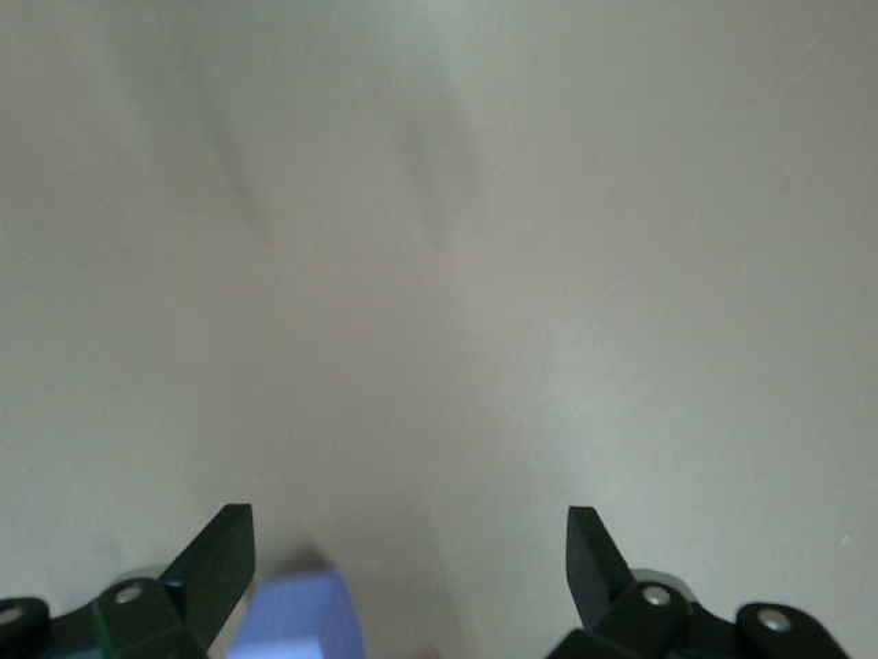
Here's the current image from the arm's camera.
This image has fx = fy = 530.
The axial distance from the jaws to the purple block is 0.152 meters.
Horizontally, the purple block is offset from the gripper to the left.
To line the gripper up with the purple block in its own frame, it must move 0.126 meters down.
